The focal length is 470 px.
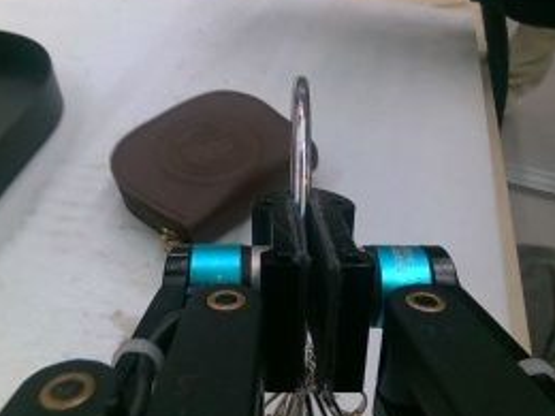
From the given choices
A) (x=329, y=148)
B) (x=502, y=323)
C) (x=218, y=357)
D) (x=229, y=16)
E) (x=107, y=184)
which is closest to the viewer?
(x=218, y=357)

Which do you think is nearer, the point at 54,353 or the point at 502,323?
the point at 54,353

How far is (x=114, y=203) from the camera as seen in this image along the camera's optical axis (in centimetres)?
26.8

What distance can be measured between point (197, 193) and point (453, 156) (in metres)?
0.177

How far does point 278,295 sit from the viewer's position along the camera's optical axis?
3.33 inches

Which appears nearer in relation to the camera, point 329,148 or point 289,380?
point 289,380

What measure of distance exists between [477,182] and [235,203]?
6.20 inches

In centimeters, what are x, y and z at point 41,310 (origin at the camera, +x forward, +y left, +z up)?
(21.8, 11.4, -5.0)

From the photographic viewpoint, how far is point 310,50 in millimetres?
403

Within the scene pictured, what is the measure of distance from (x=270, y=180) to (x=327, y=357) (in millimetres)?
179

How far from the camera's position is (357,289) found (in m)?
0.082

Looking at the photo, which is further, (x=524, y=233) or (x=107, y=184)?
(x=524, y=233)

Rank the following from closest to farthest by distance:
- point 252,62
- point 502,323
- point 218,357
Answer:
point 218,357 < point 502,323 < point 252,62

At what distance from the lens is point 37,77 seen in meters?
0.339

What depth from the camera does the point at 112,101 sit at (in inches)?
13.27

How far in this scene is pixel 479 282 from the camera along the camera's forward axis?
244mm

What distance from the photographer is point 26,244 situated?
0.244 metres

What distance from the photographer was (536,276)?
37.6cm

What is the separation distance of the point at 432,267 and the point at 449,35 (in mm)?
408

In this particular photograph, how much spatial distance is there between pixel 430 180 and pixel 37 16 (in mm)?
380

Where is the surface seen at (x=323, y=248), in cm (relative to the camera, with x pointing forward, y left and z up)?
(9.0, -0.9, -0.8)

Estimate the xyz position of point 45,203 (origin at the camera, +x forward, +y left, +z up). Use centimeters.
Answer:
(26.5, 13.5, 0.3)

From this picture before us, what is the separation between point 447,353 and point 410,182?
0.242m
